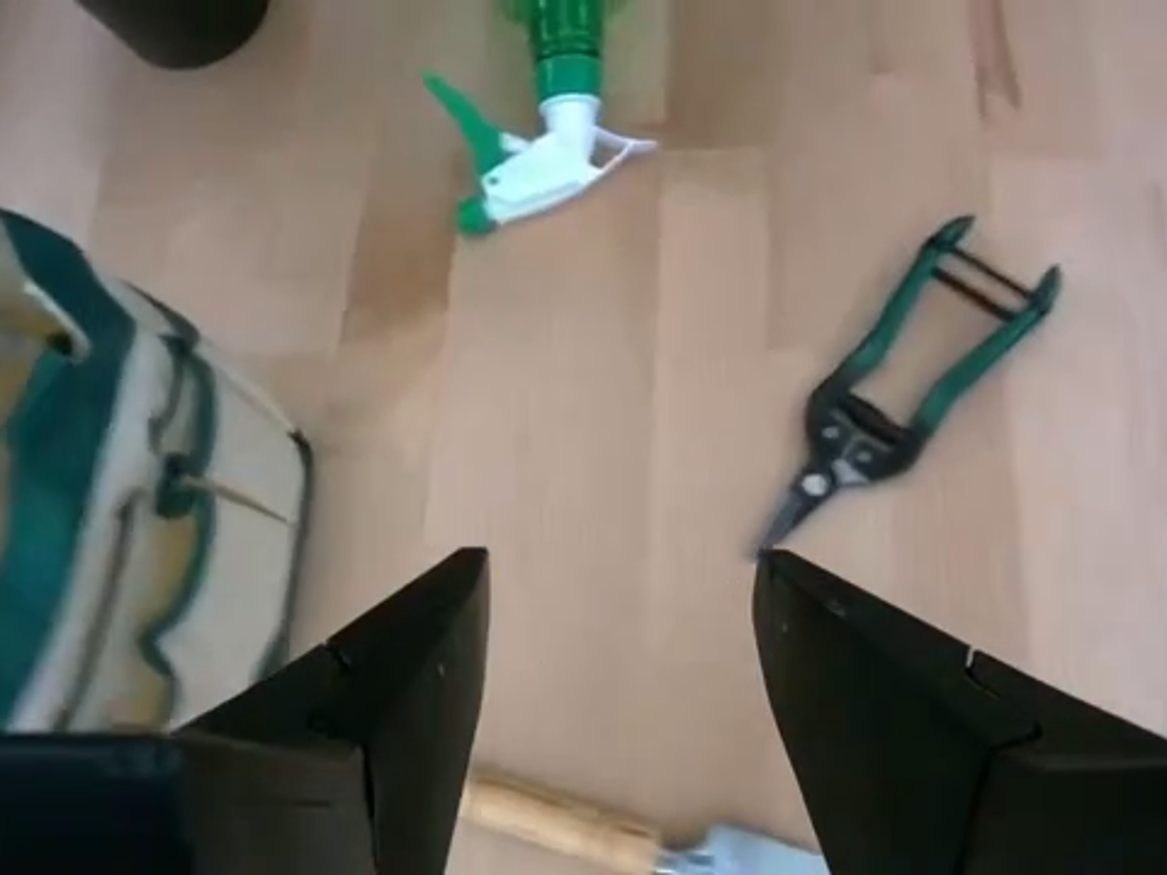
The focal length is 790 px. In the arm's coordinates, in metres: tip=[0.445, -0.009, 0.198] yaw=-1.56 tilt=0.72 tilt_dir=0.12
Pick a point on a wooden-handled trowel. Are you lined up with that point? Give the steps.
Wooden-handled trowel: pixel (526, 813)
Spot straight below the gripper: (628, 684)
Error right in the image ≈ -0.038 m
Error up in the image ≈ -0.045 m
Image right, in the arm's axes = (cos(yaw), sin(yaw)) = (cos(-1.56), sin(-1.56)) = (0.011, -1.000)
Image up, in the arm's axes = (-sin(yaw), cos(yaw)) = (1.000, 0.011)
Move = error right · image right + error up · image up = -0.038 · (0.011, -1.000) + (-0.045) · (1.000, 0.011) = (-0.045, 0.038) m
Goal = tip + move = (0.445, -0.009) + (-0.045, 0.038) = (0.400, 0.029) m
Length of the move = √((-0.045)² + 0.038²) = 0.059 m
Lined up (within 0.02 m)? 0.059 ≥ 0.02, so no
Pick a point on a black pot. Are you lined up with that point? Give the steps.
Black pot: pixel (181, 35)
Spot straight below the gripper: (628, 684)
Error right in the image ≈ -0.209 m
Error up in the image ≈ 0.307 m
Image right, in the arm's axes = (cos(yaw), sin(yaw)) = (cos(-1.56), sin(-1.56)) = (0.011, -1.000)
Image up, in the arm's axes = (-sin(yaw), cos(yaw)) = (1.000, 0.011)
Move = error right · image right + error up · image up = -0.209 · (0.011, -1.000) + 0.307 · (1.000, 0.011) = (0.305, 0.212) m
Goal = tip + move = (0.445, -0.009) + (0.305, 0.212) = (0.750, 0.203) m
Length of the move = √(0.305² + 0.212²) = 0.371 m
Lined up (within 0.02 m)? 0.371 ≥ 0.02, so no
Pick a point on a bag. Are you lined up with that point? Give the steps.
Bag: pixel (35, 470)
Spot straight below the gripper: (628, 684)
Error right in the image ≈ -0.142 m
Error up in the image ≈ 0.042 m
Image right, in the arm's axes = (cos(yaw), sin(yaw)) = (cos(-1.56), sin(-1.56)) = (0.011, -1.000)
Image up, in the arm's axes = (-sin(yaw), cos(yaw)) = (1.000, 0.011)
Move = error right · image right + error up · image up = -0.142 · (0.011, -1.000) + 0.042 · (1.000, 0.011) = (0.040, 0.142) m
Goal = tip + move = (0.445, -0.009) + (0.040, 0.142) = (0.485, 0.133) m
Length of the move = √(0.040² + 0.142²) = 0.148 m
Lined up (within 0.02 m)? 0.148 ≥ 0.02, so no
